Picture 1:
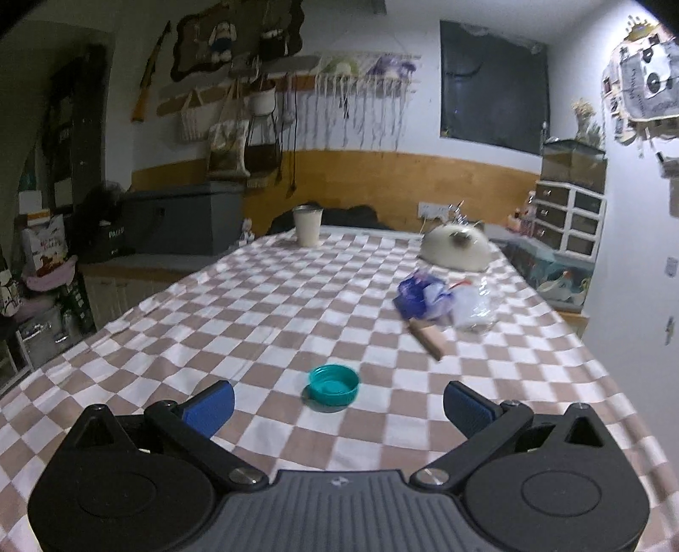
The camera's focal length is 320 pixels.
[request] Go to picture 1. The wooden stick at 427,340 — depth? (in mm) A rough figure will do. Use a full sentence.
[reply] From where the picture was taken, the wooden stick at 427,340 is about 389mm away.
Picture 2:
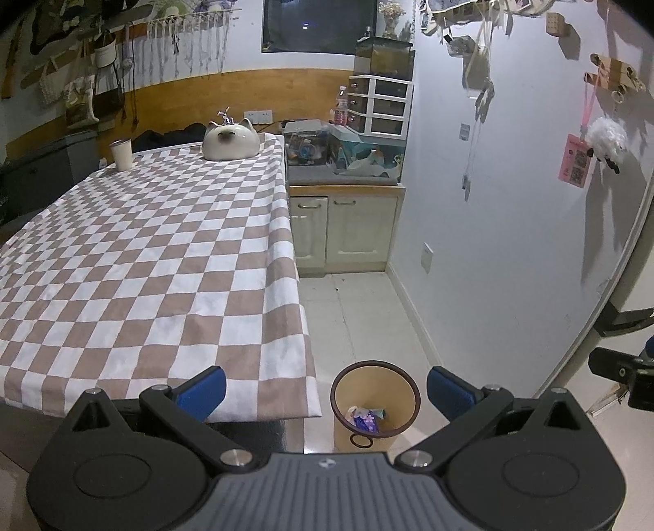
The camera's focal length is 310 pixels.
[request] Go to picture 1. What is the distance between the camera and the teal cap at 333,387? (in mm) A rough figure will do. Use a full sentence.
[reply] In camera coordinates, the teal cap at 333,387 has a depth of 308mm.
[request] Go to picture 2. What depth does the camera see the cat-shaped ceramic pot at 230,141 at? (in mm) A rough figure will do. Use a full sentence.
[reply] Looking through the camera, the cat-shaped ceramic pot at 230,141 is about 749mm away.
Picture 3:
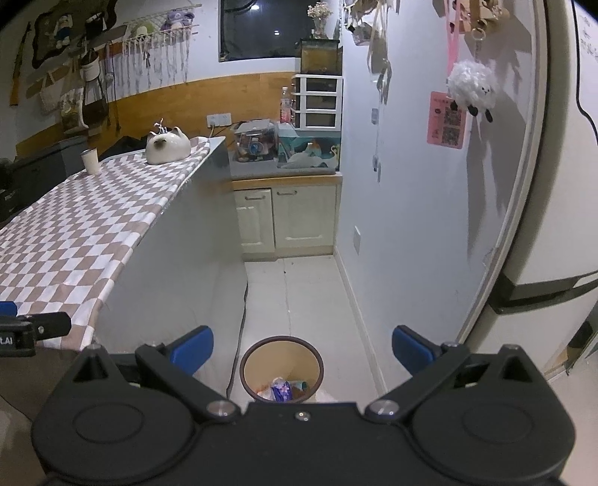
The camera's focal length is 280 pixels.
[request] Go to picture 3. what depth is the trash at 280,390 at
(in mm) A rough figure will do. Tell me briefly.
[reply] The camera is separated from the trash at 280,390 by 836mm.
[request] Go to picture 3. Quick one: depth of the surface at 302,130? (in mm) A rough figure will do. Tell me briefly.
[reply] The surface at 302,130 appears at a camera distance of 1280mm.
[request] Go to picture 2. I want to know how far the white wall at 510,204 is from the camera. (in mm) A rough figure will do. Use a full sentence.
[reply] The distance from the camera to the white wall at 510,204 is 676mm.
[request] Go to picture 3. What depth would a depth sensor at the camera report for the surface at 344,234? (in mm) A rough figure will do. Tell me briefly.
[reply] The surface at 344,234 lies at roughly 1447mm from the camera.
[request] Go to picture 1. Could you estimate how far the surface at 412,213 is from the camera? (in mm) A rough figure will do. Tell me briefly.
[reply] The camera depth at the surface at 412,213 is 1626mm.
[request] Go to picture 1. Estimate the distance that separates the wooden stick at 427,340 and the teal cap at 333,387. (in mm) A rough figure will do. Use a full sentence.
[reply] The straight-line distance between the wooden stick at 427,340 and the teal cap at 333,387 is 148mm.
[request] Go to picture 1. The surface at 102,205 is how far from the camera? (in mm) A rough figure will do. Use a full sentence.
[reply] From where the picture was taken, the surface at 102,205 is about 1514mm away.
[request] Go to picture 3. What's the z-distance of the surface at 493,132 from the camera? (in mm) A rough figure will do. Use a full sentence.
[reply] The estimated depth of the surface at 493,132 from the camera is 333mm.
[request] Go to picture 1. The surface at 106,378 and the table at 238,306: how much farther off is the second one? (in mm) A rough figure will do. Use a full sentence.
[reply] Seen from the camera, the table at 238,306 lies further off than the surface at 106,378 by about 202mm.
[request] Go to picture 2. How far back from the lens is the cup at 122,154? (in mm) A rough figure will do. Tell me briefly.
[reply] The cup at 122,154 lies at roughly 750mm from the camera.
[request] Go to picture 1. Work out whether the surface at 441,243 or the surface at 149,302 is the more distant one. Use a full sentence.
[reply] Of the surface at 441,243 and the surface at 149,302, the one with the larger depth is the surface at 441,243.
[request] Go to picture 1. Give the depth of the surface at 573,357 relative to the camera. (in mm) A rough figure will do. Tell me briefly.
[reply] The depth of the surface at 573,357 is 356mm.
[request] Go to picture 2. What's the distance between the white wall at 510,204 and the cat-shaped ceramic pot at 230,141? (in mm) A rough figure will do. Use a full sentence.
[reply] Between the white wall at 510,204 and the cat-shaped ceramic pot at 230,141, the distance is 786mm.
